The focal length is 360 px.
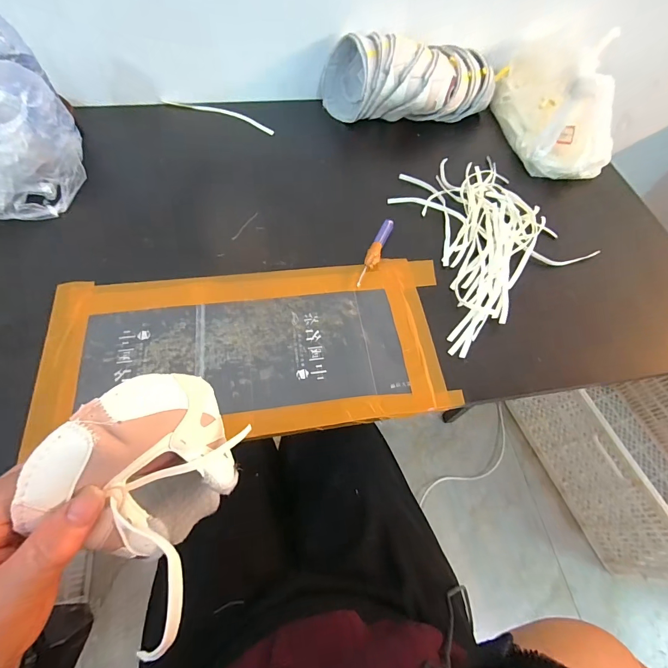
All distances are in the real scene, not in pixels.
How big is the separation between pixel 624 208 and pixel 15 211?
87.6cm

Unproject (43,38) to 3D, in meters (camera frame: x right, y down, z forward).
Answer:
(-0.428, -0.435, 0.527)

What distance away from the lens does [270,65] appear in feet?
2.03

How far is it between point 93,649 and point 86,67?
1.20 metres

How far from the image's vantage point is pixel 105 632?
0.86 meters

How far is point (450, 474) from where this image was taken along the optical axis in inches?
42.41

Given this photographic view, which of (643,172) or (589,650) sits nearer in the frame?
(589,650)

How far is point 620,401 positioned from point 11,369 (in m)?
1.59

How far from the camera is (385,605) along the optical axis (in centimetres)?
40.2

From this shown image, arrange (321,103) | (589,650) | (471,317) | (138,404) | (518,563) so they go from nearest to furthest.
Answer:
1. (138,404)
2. (589,650)
3. (471,317)
4. (321,103)
5. (518,563)

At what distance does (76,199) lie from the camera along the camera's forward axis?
0.49 metres

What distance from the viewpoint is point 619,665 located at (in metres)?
0.24

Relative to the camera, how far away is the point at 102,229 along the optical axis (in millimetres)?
478

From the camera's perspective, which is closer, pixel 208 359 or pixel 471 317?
pixel 208 359

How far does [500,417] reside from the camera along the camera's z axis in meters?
1.17

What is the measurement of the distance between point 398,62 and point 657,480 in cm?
142.7

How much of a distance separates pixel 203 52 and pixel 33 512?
69.5cm

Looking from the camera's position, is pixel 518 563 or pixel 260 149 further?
pixel 518 563

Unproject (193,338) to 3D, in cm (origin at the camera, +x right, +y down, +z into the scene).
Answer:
(-16.2, 0.5, 41.2)

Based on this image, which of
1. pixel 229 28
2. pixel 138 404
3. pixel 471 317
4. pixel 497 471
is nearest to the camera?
pixel 138 404

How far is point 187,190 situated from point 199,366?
298mm

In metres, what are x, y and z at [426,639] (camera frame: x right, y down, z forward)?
(0.072, 0.239, 0.280)

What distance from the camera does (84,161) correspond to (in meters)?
0.52
